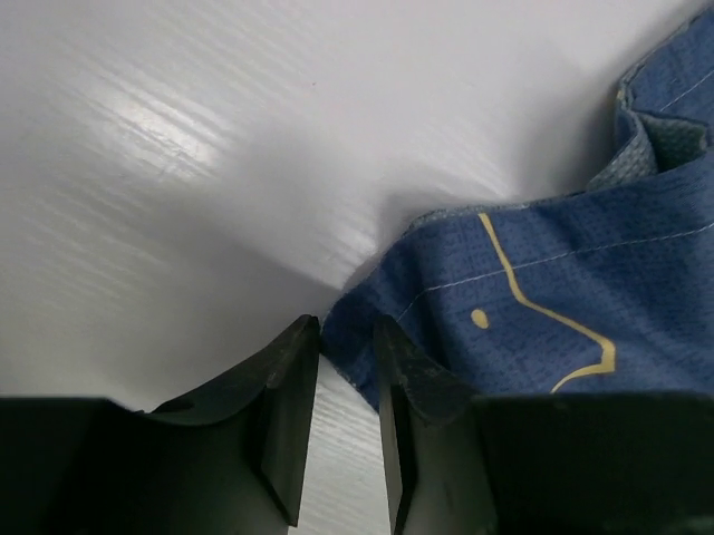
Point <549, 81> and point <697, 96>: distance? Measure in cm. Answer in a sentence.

I'd say 6.0 cm.

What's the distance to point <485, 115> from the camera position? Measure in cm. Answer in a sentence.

I'd say 15.2 cm.

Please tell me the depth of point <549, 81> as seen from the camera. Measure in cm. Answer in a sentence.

It's about 15.7 cm away.

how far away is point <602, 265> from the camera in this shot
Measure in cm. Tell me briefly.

Roughly 13.6 cm from the viewpoint.

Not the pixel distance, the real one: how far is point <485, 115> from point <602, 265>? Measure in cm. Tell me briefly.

Close to 6.4 cm.

